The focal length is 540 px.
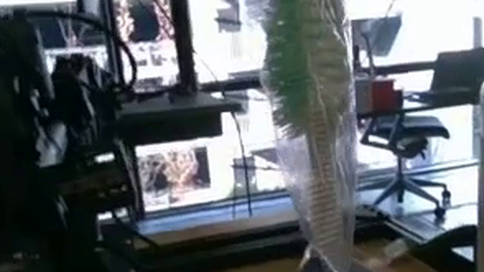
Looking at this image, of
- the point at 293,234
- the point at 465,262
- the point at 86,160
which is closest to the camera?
the point at 86,160

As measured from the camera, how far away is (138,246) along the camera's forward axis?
61.7 centimetres

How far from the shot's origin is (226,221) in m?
0.732

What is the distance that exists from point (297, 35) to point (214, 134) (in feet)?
3.114

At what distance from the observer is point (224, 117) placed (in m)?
1.048

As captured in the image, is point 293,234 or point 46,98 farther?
point 293,234

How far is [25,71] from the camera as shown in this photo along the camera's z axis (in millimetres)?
454

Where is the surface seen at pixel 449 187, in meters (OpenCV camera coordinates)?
(1.353, 0.331, 3.347)

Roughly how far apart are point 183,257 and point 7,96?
0.275 meters

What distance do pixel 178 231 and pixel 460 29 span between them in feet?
11.394

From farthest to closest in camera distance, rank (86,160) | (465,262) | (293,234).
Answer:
1. (293,234)
2. (465,262)
3. (86,160)

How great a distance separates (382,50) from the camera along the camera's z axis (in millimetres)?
3590

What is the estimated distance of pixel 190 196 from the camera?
322.9 centimetres

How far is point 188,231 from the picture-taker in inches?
27.46

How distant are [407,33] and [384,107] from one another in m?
1.569

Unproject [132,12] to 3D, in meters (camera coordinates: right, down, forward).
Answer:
(-0.622, -0.703, 3.210)

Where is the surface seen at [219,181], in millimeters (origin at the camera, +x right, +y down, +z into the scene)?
(-129, 285, 3254)

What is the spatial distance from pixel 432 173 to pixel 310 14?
3568 mm

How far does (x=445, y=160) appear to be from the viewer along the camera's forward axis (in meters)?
3.481

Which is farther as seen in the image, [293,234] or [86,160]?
[293,234]

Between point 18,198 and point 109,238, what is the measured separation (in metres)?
0.214

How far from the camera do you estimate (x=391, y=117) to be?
2836mm
